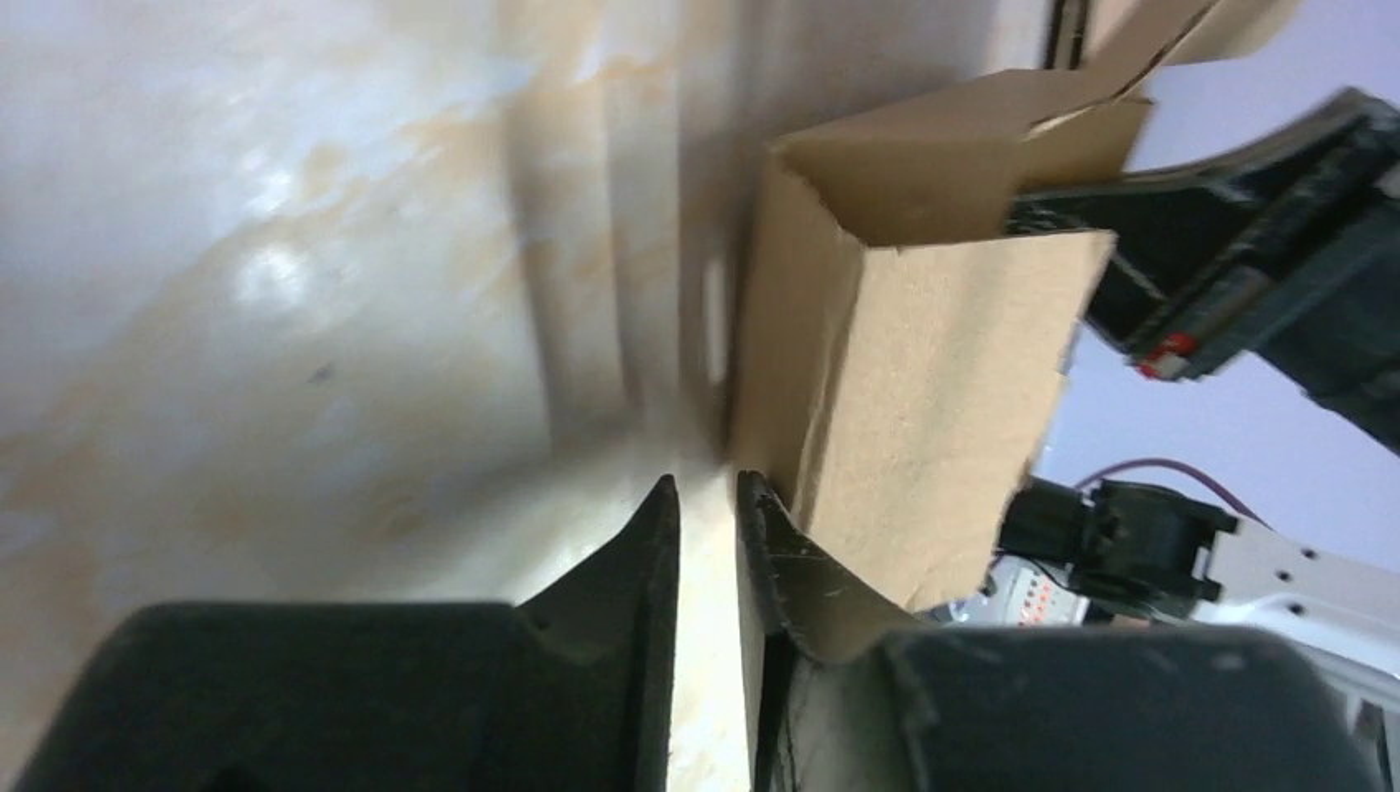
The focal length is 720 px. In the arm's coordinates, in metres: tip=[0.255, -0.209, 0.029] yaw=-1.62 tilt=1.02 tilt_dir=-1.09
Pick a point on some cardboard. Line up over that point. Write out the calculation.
Cardboard: pixel (912, 314)
Going straight down, the gripper lands at: (637, 460)
Offset right in the picture: about 0.020 m
Offset up in the picture: about 0.038 m
Picture right, in the arm's axes = (cos(yaw), sin(yaw)) = (cos(-1.62), sin(-1.62)) = (-0.049, -0.999)
Picture up, in the arm's axes = (-sin(yaw), cos(yaw)) = (0.999, -0.049)
Move = offset right * picture right + offset up * picture up = 0.020 * (-0.049, -0.999) + 0.038 * (0.999, -0.049) = (0.037, -0.022) m
Target = tip + move = (0.255, -0.209) + (0.037, -0.022) = (0.292, -0.231) m
Length of the move = sqrt(0.037^2 + (-0.022)^2) = 0.043 m
Lined up already (within 0.02 m)? 0.043 >= 0.02, so no
